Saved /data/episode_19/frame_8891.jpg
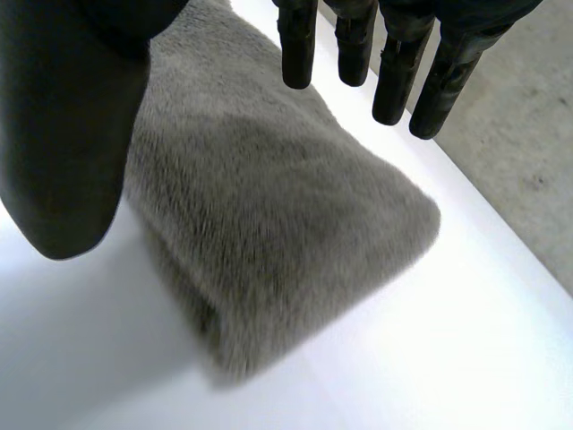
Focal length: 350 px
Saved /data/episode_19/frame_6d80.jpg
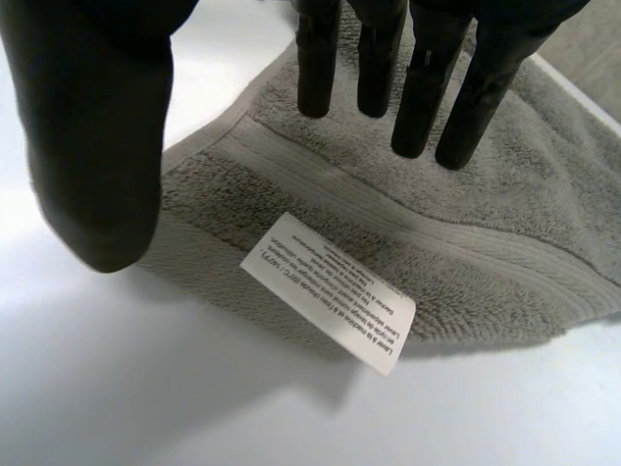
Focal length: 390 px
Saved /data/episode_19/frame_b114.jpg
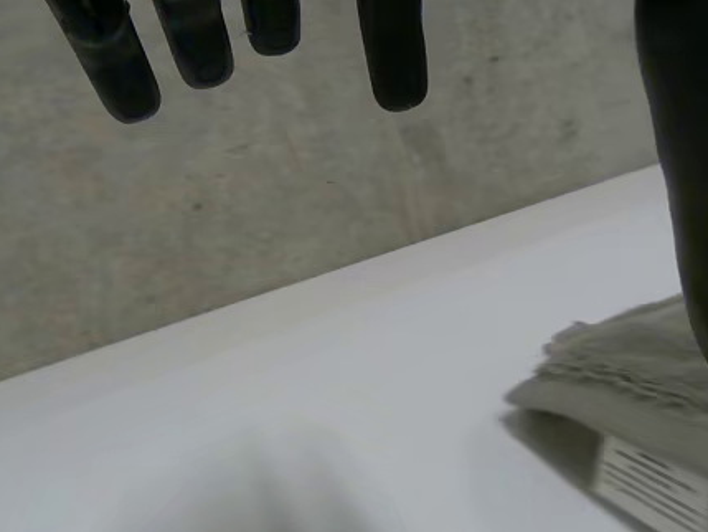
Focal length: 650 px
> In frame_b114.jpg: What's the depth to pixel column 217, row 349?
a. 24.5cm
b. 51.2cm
b
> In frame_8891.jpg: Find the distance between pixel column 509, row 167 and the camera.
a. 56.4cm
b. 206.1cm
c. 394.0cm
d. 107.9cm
a
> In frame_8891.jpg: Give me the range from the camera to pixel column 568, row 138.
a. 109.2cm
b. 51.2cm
b
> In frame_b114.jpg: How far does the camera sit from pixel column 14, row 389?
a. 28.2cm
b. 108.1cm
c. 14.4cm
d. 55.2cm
d
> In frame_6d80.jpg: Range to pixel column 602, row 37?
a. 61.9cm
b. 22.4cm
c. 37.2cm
a
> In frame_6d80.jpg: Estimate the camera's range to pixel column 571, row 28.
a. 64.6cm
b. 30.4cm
a
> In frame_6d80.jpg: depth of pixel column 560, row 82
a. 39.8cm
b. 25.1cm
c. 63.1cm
c
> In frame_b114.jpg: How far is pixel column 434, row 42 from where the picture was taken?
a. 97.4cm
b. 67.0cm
b
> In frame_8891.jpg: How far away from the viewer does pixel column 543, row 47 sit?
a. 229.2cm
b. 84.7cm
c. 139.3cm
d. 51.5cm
d
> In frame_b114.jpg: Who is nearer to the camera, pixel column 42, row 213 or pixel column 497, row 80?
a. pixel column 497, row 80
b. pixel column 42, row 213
b
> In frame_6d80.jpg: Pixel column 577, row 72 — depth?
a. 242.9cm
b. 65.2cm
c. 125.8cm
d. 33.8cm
b
